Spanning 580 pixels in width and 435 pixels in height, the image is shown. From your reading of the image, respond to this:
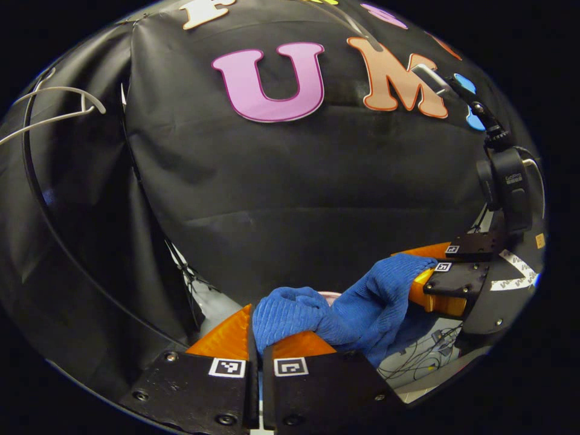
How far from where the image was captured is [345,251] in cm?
61.8

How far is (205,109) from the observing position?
42.2 cm

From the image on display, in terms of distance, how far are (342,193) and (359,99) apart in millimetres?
302

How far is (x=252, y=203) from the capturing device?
552 mm

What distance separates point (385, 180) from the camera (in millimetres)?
501

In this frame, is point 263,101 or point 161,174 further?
point 161,174

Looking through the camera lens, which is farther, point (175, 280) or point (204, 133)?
point (175, 280)

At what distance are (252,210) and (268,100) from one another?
358 millimetres

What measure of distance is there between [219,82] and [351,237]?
653 millimetres

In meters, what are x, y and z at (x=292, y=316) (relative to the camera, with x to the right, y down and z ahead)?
(0.004, 0.069, 0.105)

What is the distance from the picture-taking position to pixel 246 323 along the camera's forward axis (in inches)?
4.05

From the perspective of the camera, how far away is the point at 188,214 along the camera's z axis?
578mm

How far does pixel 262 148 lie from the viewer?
47.7 cm

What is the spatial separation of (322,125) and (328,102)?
7.7 cm

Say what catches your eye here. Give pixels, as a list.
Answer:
- empty white hanger (50, 109)
- curved black rail (34, 200)
- blue ribbed garment (363, 299)

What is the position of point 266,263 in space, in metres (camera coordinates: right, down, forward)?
(-0.081, 0.182, 0.655)

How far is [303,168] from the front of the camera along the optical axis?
49.8 cm
